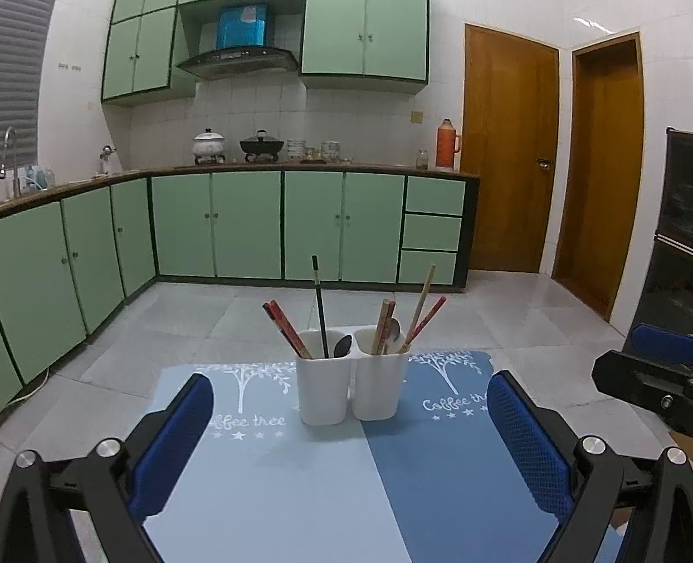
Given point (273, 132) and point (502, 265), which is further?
point (502, 265)

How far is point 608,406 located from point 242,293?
2107 millimetres

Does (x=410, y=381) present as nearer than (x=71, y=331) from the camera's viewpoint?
Yes

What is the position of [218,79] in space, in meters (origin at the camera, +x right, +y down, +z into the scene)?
(-0.984, -1.534, 2.147)

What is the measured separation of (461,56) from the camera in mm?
2091

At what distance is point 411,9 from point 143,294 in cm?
251.7

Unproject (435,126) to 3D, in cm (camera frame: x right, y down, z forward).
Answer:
(66.8, -115.6, 231.0)

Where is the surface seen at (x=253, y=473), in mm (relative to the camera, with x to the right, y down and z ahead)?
(-115, 237, 363)

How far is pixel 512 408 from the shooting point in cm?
9.2

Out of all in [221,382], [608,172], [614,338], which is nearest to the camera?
[221,382]

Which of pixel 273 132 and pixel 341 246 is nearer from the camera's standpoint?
pixel 341 246

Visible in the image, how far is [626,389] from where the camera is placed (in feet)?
0.321

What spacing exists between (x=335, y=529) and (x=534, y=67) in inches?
122.62

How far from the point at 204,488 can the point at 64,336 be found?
143.1 cm

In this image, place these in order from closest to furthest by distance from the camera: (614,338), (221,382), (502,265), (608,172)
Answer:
(221,382) < (614,338) < (608,172) < (502,265)

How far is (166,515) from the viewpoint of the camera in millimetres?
280

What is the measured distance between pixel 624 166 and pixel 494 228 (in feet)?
4.013

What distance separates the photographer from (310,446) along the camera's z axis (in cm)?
41.3

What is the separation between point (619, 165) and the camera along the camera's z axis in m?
1.786

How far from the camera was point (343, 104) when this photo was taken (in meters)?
2.250

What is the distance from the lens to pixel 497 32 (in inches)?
78.28

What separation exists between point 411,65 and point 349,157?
0.838 metres

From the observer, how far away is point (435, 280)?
2.177 m
